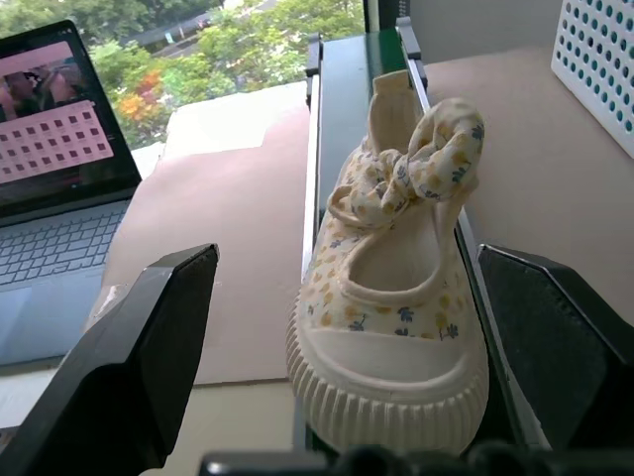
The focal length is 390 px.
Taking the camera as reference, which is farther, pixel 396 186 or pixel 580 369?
pixel 396 186

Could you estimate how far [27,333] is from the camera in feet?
1.13

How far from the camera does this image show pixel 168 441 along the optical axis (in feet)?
0.23

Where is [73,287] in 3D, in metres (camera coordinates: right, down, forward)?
(-0.239, 0.048, 0.381)

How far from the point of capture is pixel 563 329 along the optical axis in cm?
7.0

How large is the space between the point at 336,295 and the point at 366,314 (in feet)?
0.04

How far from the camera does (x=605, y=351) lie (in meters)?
0.06

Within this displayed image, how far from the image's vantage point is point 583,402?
0.06 meters

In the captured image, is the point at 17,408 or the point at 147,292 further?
the point at 17,408

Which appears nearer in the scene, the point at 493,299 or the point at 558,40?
the point at 493,299

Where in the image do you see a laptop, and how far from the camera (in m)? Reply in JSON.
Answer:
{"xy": [59, 188], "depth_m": 0.539}

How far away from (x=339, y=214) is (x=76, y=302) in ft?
1.03

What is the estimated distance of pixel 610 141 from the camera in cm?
32.6

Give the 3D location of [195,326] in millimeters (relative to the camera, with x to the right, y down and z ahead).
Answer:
(-26, 19, 85)

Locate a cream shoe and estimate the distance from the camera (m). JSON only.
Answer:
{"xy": [396, 297], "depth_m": 0.128}

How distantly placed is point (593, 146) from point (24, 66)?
60.8cm

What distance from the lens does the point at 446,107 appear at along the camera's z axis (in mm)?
122

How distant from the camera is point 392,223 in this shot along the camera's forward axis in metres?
0.14
